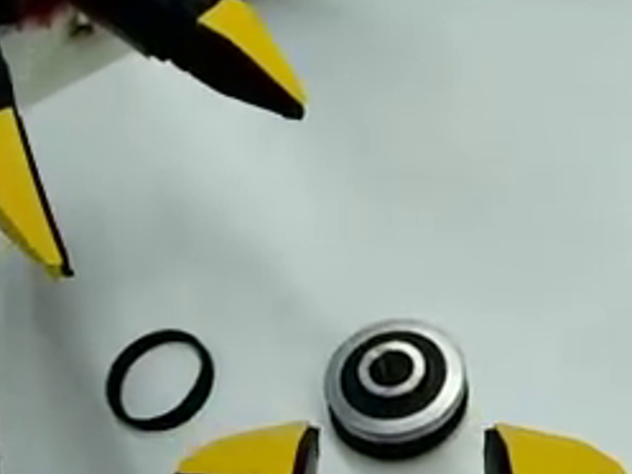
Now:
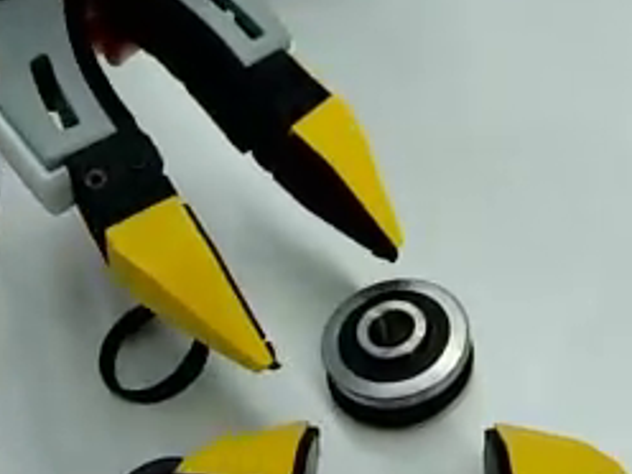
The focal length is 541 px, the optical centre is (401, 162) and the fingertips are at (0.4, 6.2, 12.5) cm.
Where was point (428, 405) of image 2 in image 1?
[426, 440]
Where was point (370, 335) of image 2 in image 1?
[371, 374]
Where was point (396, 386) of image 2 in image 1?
[395, 423]
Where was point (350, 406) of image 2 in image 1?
[351, 439]
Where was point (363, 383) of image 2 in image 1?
[364, 419]
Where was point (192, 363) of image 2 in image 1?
[197, 394]
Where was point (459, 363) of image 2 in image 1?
[456, 400]
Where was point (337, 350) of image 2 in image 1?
[339, 387]
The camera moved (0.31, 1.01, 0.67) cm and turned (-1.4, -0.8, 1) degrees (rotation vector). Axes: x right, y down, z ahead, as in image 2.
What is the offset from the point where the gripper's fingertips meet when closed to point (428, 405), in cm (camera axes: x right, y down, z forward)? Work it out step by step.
Match in image 1: (426, 440)
Lens distortion: too large to triangulate
Depth ≈ 13.4 cm
Right of the camera ≈ 0.7 cm
Down from the camera ≈ 6.5 cm
Offset = (right, down, depth) − fingertips = (0.7, 6.5, 13.4) − (0.4, 6.2, 12.5) = (0.3, 0.3, 0.9) cm
If I closed now, would that point be between the fingertips? maybe
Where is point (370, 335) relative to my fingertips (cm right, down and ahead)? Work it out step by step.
Match in image 1: (371, 374)
Lens distortion: too large to triangulate
Depth ≈ 14.4 cm
Right of the camera ≈ -0.8 cm
Down from the camera ≈ 4.8 cm
Offset = (right, down, depth) − fingertips = (-0.8, 4.8, 14.4) − (0.4, 6.2, 12.5) = (-1.2, -1.4, 1.9) cm
If I closed now, would that point be between the fingertips? no
